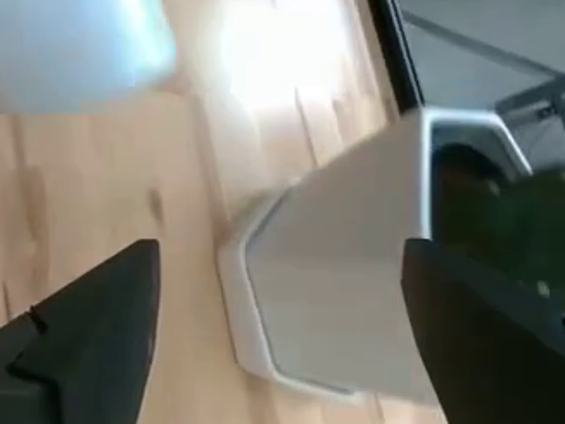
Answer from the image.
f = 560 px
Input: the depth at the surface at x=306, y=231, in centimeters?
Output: Around 27.6cm.
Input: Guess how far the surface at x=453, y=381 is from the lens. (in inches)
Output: Roughly 3.6in.
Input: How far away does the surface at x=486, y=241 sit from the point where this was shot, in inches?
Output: 9.5in or so.
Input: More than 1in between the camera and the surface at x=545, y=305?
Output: yes
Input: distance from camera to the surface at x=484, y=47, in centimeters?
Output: Roughly 307.8cm.
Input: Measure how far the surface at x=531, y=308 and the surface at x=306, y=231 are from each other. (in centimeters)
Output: Close to 19.8cm.
